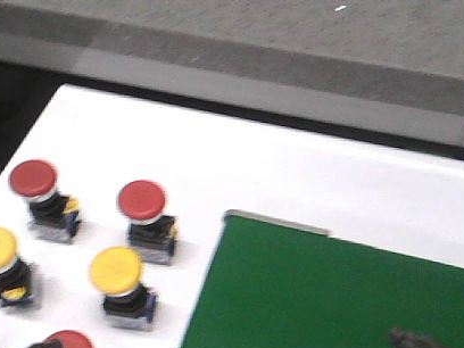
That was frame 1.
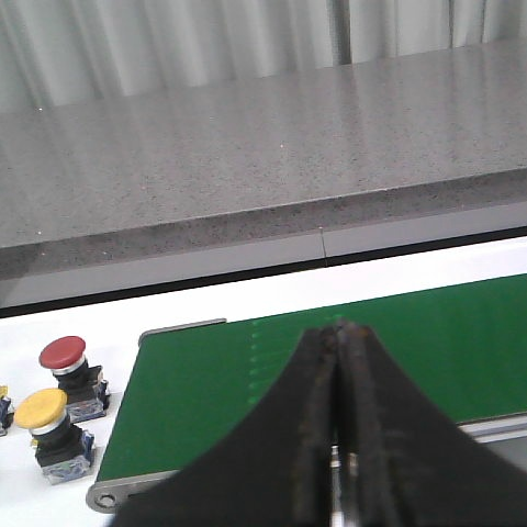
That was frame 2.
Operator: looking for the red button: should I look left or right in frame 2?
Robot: left
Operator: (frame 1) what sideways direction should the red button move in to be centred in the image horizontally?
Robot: right
